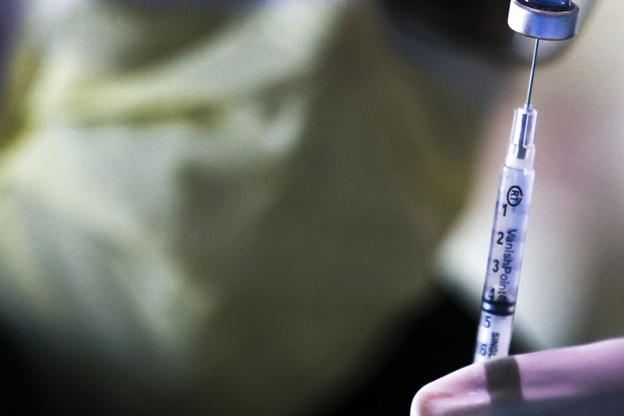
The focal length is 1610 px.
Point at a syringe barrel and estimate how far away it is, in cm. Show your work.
Position in the image: (504, 262)
Edge pixels: (491, 358), (519, 168)
Size in pixels = √((519 − 491)² + (358 − 168)²) = 192 px
Real size ≈ 3.7 cm
Distance from the camera = focal length × real size ÷ size in pixels = 1610 × 3.7 ÷ 192 = 31.0 cm
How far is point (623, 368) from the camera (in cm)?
31.5
